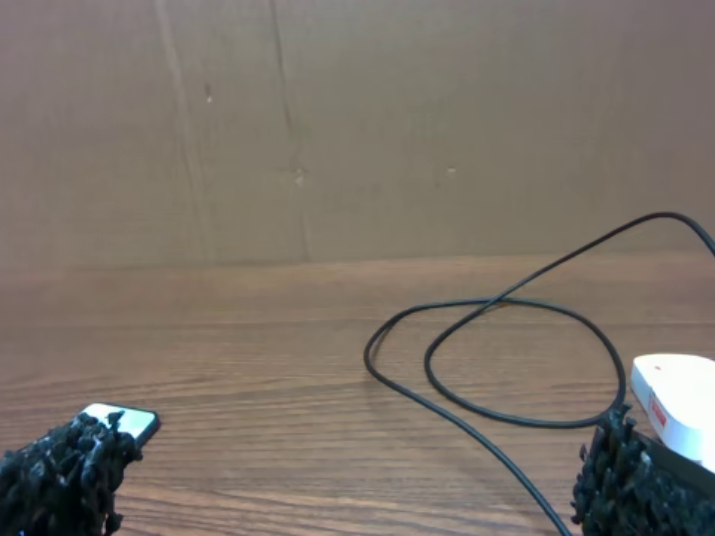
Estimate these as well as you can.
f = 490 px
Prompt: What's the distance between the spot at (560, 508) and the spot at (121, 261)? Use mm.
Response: 643

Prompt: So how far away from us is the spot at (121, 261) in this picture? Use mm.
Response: 701

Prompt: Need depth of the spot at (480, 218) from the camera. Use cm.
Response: 58.6

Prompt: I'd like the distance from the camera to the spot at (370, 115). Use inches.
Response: 22.0

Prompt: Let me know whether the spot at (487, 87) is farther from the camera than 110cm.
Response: No

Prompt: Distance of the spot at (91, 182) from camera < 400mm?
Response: No

